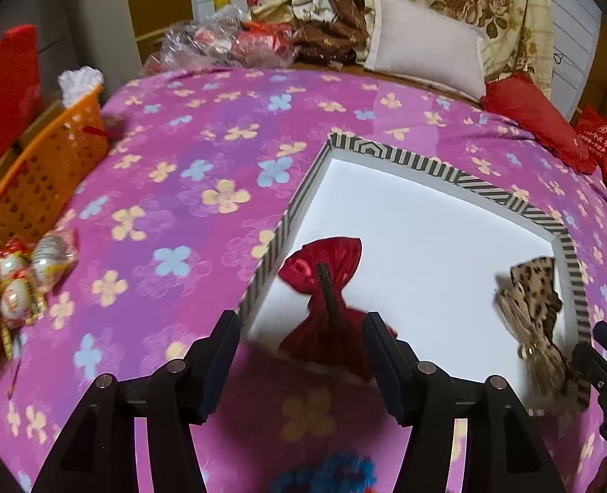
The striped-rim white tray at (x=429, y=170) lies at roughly 24.8 cm from the camera.
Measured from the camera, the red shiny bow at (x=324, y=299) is 17.0 cm away.
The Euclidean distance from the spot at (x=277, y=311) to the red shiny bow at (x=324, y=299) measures 3.8 cm.
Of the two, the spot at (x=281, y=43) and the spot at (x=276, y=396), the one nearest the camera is the spot at (x=276, y=396).
